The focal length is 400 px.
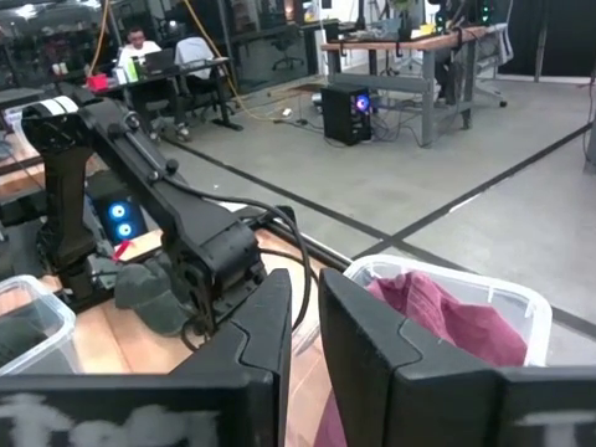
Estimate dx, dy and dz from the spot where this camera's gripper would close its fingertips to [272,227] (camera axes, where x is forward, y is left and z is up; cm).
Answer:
(72.8, 5.8, 0.9)

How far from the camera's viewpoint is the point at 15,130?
1.842 m

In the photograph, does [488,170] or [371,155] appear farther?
[371,155]

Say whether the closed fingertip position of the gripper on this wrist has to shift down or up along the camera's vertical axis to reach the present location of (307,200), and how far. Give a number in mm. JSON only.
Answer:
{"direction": "up", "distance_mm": 183}

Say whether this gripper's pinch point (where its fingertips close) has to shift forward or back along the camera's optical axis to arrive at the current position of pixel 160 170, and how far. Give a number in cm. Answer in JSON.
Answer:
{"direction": "forward", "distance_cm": 27.4}

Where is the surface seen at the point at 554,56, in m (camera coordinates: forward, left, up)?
(4.483, -2.764, 1.806)

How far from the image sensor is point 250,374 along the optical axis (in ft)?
0.184

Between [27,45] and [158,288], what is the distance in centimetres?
467.2

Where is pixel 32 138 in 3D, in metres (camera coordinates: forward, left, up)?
(0.414, 0.287, 0.092)

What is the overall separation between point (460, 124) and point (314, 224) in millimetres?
1993

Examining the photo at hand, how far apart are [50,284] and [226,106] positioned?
4.524 metres

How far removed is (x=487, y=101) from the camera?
4313 millimetres

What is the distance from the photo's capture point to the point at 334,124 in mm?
3806

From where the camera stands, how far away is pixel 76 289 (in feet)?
2.171

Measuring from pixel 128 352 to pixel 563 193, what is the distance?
2.752m

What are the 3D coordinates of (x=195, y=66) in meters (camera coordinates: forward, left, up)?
(4.336, 1.127, 1.724)

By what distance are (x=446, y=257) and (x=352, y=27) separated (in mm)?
2913

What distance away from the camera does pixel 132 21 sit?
446.6 cm

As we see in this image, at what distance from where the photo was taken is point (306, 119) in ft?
15.214

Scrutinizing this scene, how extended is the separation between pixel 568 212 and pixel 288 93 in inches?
165.07

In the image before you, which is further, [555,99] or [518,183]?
[555,99]

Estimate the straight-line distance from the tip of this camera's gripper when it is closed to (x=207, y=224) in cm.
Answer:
27.9

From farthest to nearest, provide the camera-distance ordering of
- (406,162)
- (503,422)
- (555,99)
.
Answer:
(555,99)
(406,162)
(503,422)

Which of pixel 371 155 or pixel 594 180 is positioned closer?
pixel 594 180

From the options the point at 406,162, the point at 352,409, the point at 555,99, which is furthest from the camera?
the point at 555,99

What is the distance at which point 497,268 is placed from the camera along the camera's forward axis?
79.67 inches

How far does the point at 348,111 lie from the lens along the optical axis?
3.590m
